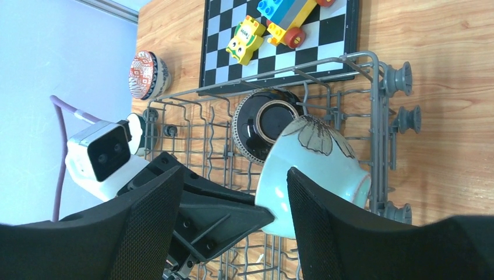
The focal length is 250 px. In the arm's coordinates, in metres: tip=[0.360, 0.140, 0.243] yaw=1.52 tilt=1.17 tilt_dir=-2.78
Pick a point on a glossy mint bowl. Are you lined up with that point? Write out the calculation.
Glossy mint bowl: at (311, 148)
Spot straight below the gripper: (362, 172)
Error right in the image ≈ 0.011 m (as if seen from straight overhead; perspective puts the point's pixel left of the landing spot)
Error up in the image ≈ 0.018 m
Image right, in the arm's axes = (cos(yaw), sin(yaw)) = (cos(1.52), sin(1.52)) = (0.051, 0.999)
Image up, in the arm's axes = (-sin(yaw), cos(yaw)) = (-0.999, 0.051)
Move = error right × image right + error up × image up = 0.011 × (0.051, 0.999) + 0.018 × (-0.999, 0.051) = (-0.017, 0.012) m
New position = tip + move = (0.360, 0.140) + (-0.017, 0.012) = (0.343, 0.152) m
Length of the move = √((-0.017)² + 0.012²) = 0.021 m
Lined up (within 0.02 m)? 0.021 ≥ 0.02, so no
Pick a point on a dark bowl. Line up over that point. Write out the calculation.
Dark bowl: at (268, 109)
Spot straight below the gripper: (362, 172)
Error right in the image ≈ -0.074 m
Error up in the image ≈ 0.074 m
Image right, in the arm's axes = (cos(yaw), sin(yaw)) = (cos(1.52), sin(1.52)) = (0.051, 0.999)
Image up, in the arm's axes = (-sin(yaw), cos(yaw)) = (-0.999, 0.051)
Move = error right × image right + error up × image up = -0.074 × (0.051, 0.999) + 0.074 × (-0.999, 0.051) = (-0.078, -0.070) m
New position = tip + move = (0.360, 0.140) + (-0.078, -0.070) = (0.282, 0.070) m
Length of the move = √((-0.078)² + (-0.070)²) = 0.105 m
Already lined up (within 0.02 m)? 0.105 ≥ 0.02, so no
